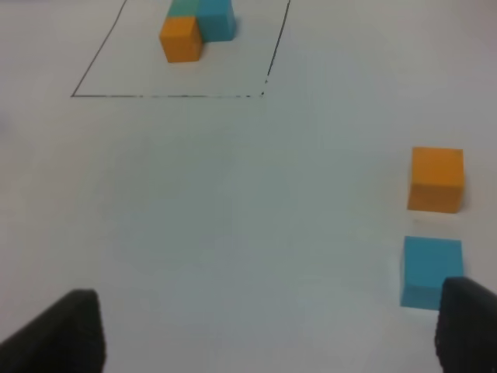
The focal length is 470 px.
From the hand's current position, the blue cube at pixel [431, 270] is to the right.
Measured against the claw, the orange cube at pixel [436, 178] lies right.
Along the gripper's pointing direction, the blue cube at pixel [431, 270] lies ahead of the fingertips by 7.0 inches.
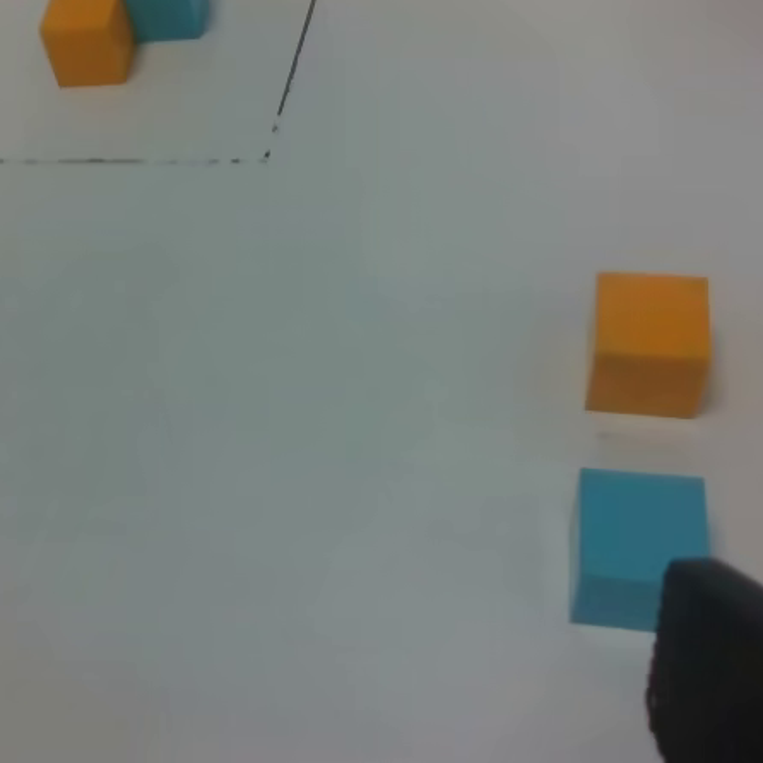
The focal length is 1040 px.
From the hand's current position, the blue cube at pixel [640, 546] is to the right.
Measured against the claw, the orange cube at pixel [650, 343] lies right.
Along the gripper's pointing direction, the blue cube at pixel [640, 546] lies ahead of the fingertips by 7.0 inches.
